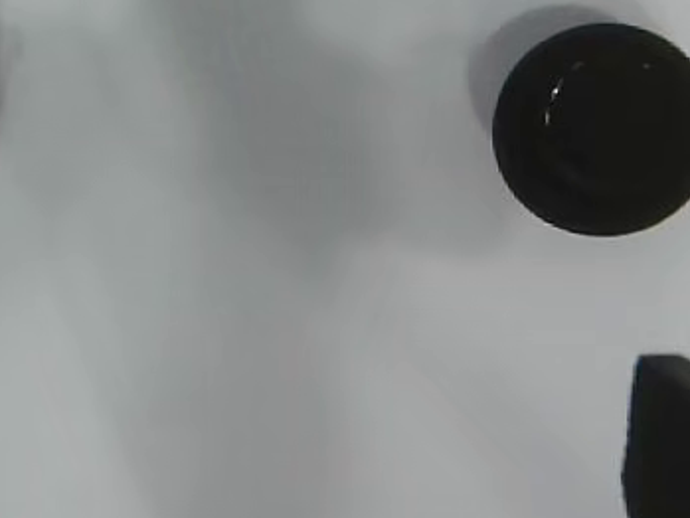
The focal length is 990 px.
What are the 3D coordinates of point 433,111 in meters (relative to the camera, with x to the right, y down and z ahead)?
(0.025, -0.042, 0.280)

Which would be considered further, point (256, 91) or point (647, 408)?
point (256, 91)

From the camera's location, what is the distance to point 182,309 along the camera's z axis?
31.9 cm

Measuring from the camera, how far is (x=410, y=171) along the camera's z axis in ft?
0.935

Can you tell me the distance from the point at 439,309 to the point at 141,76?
4.70 inches

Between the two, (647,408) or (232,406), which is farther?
(232,406)

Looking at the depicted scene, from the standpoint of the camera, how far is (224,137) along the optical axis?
30.5cm

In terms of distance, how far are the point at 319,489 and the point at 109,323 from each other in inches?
3.44

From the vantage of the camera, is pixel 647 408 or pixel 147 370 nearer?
pixel 647 408

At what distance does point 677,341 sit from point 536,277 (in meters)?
0.038

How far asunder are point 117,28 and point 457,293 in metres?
0.136

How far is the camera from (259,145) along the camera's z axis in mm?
301

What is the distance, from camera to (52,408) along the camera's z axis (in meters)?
0.339

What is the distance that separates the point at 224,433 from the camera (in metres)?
0.319

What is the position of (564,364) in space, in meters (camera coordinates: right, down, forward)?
(0.059, 0.028, 0.278)

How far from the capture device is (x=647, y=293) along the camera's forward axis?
0.268 m

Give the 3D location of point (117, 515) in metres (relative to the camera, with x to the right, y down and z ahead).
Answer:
(-0.076, 0.085, 0.335)

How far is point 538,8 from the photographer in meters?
0.266

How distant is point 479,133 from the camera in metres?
0.276

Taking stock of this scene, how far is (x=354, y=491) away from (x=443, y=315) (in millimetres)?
61

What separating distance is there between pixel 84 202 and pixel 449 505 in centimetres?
14.9
